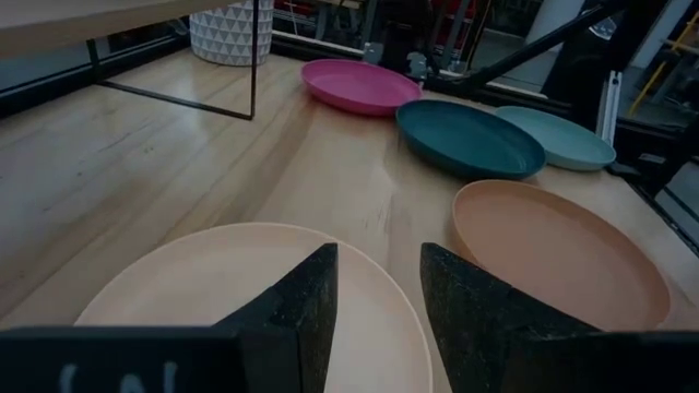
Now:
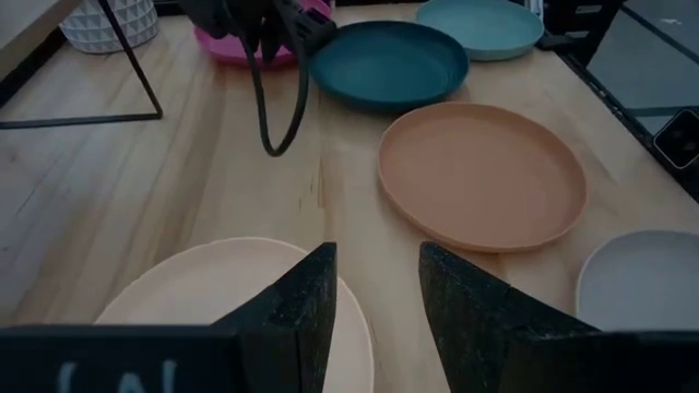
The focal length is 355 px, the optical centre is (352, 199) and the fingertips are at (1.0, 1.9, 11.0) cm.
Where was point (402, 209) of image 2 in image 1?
[473, 254]
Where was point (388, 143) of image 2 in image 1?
[462, 199]
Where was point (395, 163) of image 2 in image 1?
[468, 217]
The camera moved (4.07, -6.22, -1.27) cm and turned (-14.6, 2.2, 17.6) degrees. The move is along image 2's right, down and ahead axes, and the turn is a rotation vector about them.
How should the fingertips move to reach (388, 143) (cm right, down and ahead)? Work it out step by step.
Same point in image 1: (462, 199)
Lens distortion: small
Corrected for the turn = (462, 199) rotated by (14.6, -2.2, -17.6) degrees = (432, 75)
Shift in y = 75 − 143 = -68 px
Pixels from centre = 75 − 199 = -124 px
Depth = (focal length × move down − pixels from centre × move ahead) / shift = (355 × (-6.22) − (-124) × (-1.27)) / (-68) = (-2208.1 − 157.48) / (-68) = -2365.58 / (-68) = 34.8 cm
Right of the camera = (x − centre x) × depth / focal length = (388 − 352) × 34.8 / 355 = 3.5 cm
Down from the camera = (y − centre y) × depth / focal length = (143 − 199) × 34.8 / 355 = -5.5 cm
From the fingertips = (right, down, depth) − fingertips = (3.5, -5.5, 34.8) − (1.0, 1.9, 11.0) = (2.5, -7.4, 23.8) cm
Is that point where the fingertips would close? no
